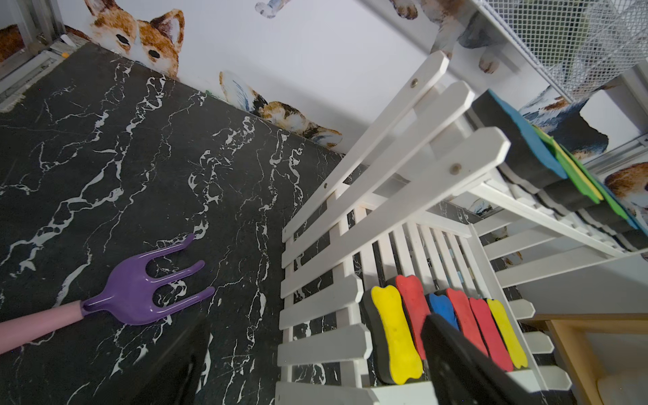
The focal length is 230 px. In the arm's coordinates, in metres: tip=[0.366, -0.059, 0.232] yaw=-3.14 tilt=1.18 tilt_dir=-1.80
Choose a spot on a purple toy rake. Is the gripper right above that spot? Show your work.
Purple toy rake: pixel (140, 291)
Going straight down, the gripper lands at: (217, 360)
Gap right in the picture ~ -0.094 m
Gap up in the picture ~ 0.054 m
Picture right, in the arm's axes = (cos(yaw), sin(yaw)) = (cos(-3.14), sin(-3.14)) = (-1.000, -0.002)
Picture up, in the arm's axes = (-sin(yaw), cos(yaw)) = (0.002, -1.000)
Move = gap right * picture right + gap up * picture up = -0.094 * (-1.000, -0.002) + 0.054 * (0.002, -1.000) = (0.094, -0.054) m
Goal = tip + move = (0.366, -0.059) + (0.094, -0.054) = (0.460, -0.113) m
Length of the move = sqrt(0.094**2 + (-0.054)**2) = 0.108 m
Lined up (within 0.02 m)? 0.108 >= 0.02, so no
